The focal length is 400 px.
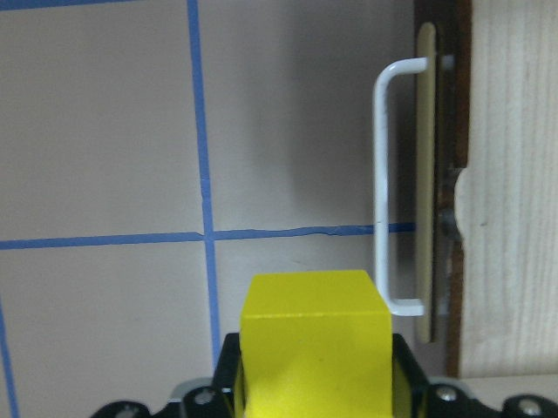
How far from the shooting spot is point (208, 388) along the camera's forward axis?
115 mm

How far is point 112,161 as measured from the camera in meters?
0.42

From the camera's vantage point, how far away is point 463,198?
293 mm

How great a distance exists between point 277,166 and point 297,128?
4.4 cm

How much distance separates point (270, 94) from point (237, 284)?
203mm

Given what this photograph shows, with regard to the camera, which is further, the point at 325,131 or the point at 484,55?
the point at 325,131

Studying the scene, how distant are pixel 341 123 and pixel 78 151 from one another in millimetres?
271

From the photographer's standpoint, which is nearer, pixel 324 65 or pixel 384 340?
pixel 384 340

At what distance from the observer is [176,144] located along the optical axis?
1.358 ft

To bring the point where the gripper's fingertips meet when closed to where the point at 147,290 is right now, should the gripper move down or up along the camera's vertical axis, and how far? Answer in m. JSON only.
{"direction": "down", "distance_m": 0.030}

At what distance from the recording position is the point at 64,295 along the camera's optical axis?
0.44 meters

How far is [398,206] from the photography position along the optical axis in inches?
16.63

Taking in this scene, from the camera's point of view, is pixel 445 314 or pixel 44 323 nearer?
pixel 445 314

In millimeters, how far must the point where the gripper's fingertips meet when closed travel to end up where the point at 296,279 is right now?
30

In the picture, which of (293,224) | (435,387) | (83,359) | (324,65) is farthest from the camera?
(83,359)

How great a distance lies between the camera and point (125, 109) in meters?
0.41

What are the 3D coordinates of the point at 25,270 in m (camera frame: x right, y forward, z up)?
(-0.278, 0.439, -0.065)

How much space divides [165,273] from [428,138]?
0.31 m

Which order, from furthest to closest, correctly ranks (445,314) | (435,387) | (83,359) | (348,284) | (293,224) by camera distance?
(83,359) > (293,224) > (445,314) > (348,284) > (435,387)

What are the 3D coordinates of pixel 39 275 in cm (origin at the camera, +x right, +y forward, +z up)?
(-26.3, 43.9, -7.1)

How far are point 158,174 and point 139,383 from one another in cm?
24.1

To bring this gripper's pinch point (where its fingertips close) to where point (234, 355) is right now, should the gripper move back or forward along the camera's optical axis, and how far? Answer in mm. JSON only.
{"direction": "back", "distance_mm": 22}

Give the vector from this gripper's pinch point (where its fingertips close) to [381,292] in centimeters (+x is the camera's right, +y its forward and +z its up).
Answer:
(6.1, 13.8, -0.3)

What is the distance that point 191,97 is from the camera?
0.41 meters

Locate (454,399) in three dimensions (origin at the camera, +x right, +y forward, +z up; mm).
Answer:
(46, 107, -50)

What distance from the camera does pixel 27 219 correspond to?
42.9 cm

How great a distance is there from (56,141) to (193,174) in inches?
5.66
